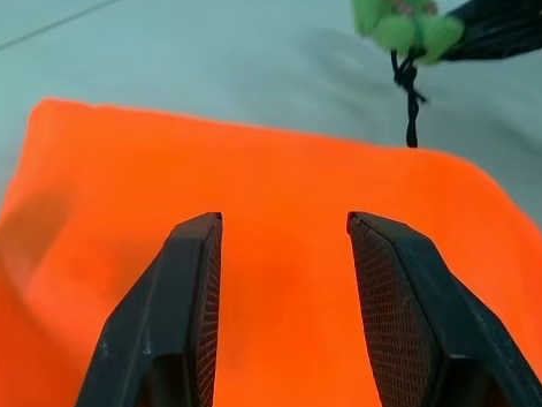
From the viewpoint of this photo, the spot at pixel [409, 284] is 71 mm away.
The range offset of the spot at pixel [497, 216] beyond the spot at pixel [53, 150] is 37 mm.
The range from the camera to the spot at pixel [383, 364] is 82 mm.
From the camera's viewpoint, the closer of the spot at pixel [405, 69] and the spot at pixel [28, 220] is the spot at pixel [28, 220].
